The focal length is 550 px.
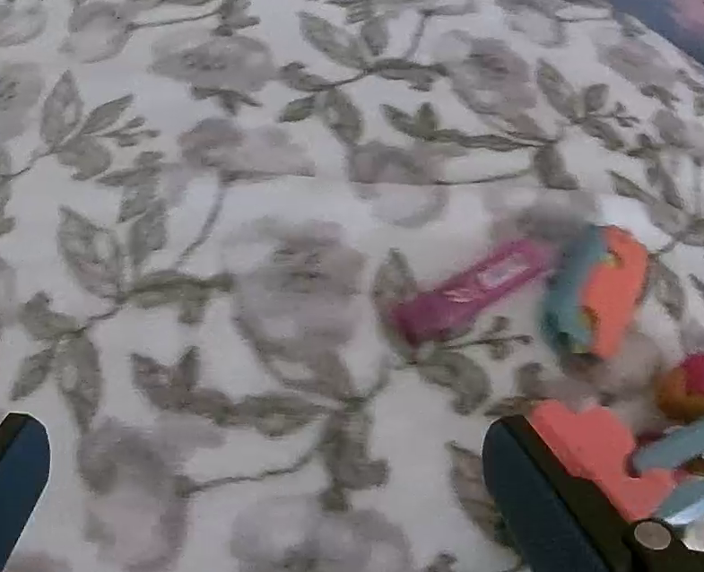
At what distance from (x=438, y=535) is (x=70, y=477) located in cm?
15.4

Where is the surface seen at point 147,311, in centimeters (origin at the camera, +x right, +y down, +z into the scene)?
(-8.9, 1.2, 23.0)

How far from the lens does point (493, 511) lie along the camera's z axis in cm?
21.8

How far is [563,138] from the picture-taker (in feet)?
1.003

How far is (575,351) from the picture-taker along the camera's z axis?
9.62 inches

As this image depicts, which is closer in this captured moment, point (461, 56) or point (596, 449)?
point (596, 449)

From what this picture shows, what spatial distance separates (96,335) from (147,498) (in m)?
0.075

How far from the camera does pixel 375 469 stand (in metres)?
0.219

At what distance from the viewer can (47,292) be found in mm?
226

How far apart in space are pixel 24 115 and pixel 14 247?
0.088m

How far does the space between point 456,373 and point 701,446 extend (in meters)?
0.121

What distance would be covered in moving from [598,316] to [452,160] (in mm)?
110

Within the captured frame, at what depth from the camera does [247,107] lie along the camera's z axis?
28.1 cm

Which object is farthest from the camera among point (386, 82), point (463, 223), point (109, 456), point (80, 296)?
point (386, 82)

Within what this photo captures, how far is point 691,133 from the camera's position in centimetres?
33.1

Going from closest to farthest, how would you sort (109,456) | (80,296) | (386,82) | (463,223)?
(109,456) < (80,296) < (463,223) < (386,82)

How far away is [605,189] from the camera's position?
0.295m

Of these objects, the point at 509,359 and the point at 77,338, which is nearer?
the point at 77,338

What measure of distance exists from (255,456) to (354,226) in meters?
0.115

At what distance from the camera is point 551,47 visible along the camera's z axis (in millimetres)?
341

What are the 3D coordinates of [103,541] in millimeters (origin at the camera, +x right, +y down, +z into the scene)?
(-96, 105, 188)

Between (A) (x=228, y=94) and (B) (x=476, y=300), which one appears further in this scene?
(A) (x=228, y=94)

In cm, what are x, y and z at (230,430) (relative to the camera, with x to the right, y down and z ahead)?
(-4.8, 6.0, 21.6)
